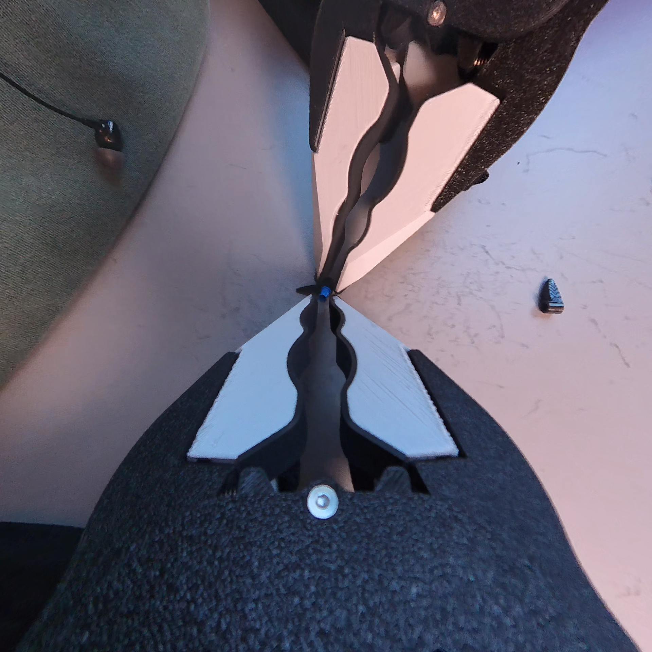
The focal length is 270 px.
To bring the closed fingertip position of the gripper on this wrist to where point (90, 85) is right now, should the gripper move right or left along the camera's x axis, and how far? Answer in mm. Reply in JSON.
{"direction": "left", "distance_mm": 119}

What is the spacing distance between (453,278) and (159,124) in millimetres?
211

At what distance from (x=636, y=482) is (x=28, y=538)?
30.2 centimetres

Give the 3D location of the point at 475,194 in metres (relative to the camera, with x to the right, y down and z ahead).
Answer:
(0.099, -0.087, 0.181)

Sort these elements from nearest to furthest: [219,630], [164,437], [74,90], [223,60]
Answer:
[219,630], [164,437], [74,90], [223,60]

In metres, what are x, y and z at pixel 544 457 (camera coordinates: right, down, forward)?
(0.116, 0.070, 0.146)

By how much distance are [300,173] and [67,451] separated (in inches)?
8.21

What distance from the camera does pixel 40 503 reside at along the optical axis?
13.8 centimetres

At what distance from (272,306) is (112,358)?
94mm

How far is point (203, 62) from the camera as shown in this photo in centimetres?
20.1

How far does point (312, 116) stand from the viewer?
0.402 feet

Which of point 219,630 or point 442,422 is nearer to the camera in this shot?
point 219,630

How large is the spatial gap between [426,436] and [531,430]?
12.2 centimetres

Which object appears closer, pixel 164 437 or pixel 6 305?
pixel 164 437

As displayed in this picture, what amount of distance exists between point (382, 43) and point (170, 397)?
0.627 ft

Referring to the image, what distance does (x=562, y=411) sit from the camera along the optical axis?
0.151 metres

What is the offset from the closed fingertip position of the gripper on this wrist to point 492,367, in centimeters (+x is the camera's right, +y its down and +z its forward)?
(9.5, 3.8, 0.4)

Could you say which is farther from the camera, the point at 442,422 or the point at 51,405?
the point at 51,405

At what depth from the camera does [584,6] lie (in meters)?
0.081

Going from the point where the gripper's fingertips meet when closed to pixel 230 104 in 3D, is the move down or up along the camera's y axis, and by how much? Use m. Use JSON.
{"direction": "up", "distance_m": 0.142}

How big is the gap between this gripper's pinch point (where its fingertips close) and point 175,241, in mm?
103

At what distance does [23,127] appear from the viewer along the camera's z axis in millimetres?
121

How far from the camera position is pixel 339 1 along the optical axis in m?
0.103

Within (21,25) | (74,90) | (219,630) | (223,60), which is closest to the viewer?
(219,630)

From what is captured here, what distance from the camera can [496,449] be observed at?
0.214ft

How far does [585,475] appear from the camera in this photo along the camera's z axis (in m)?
0.144

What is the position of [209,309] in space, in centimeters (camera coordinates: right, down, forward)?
(-6.9, -1.0, 16.1)
